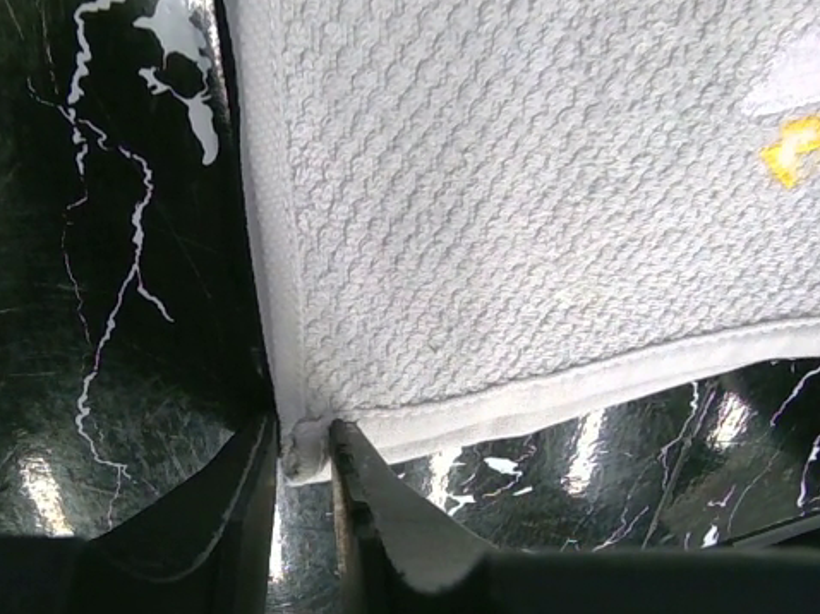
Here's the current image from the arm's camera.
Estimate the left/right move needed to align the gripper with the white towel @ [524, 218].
That's 4.5 cm to the right.

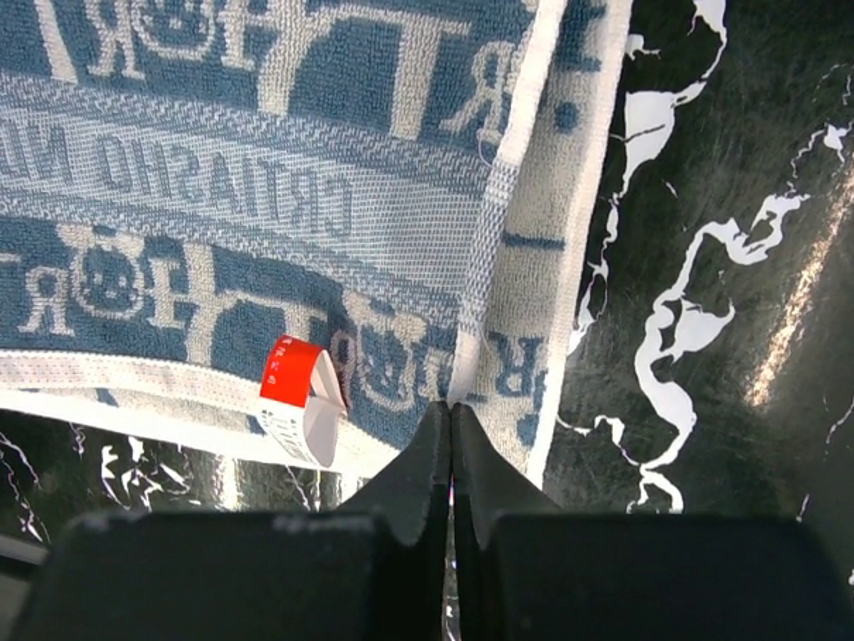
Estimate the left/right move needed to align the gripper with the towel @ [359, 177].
That's 2.4 cm to the left.

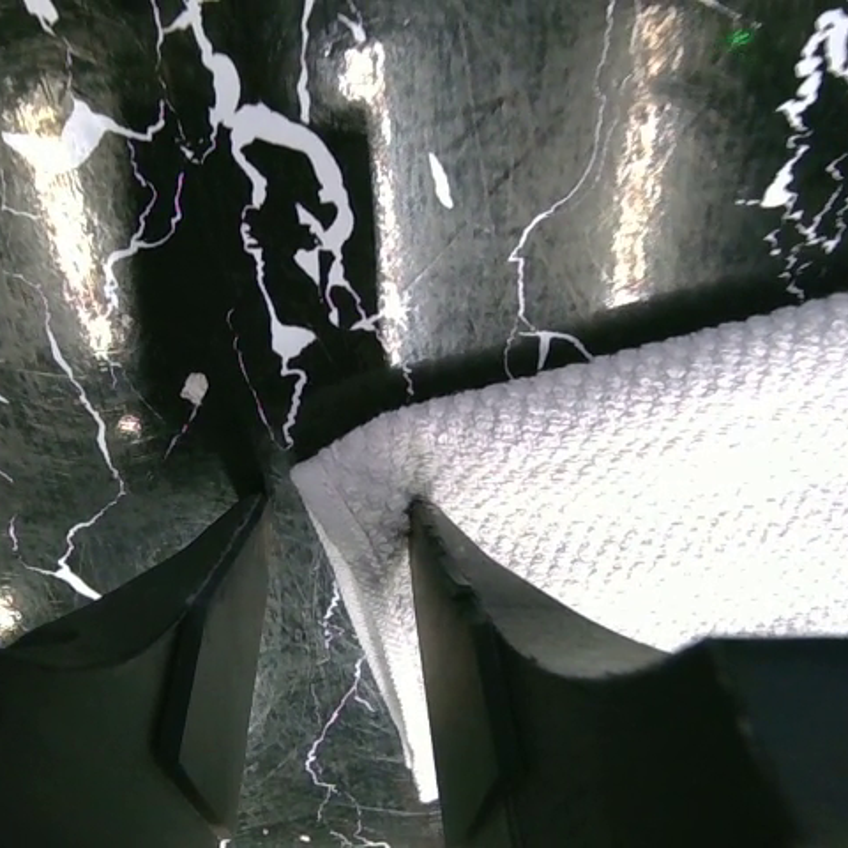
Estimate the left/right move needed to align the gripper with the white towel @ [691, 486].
That's 7.8 cm to the right.

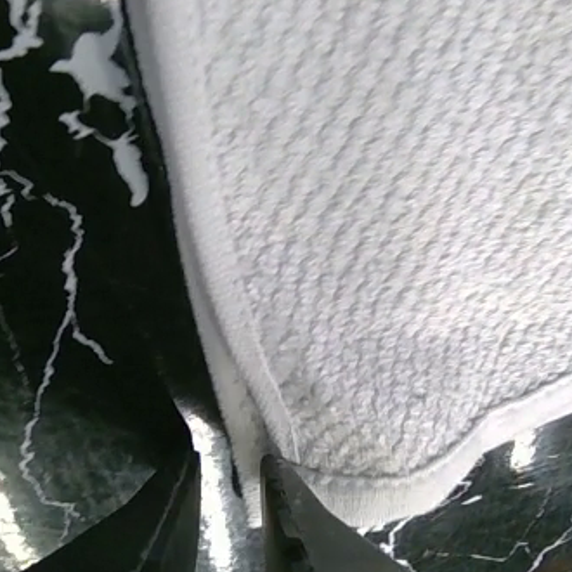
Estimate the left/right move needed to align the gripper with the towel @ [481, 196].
That's 4.9 cm to the right.

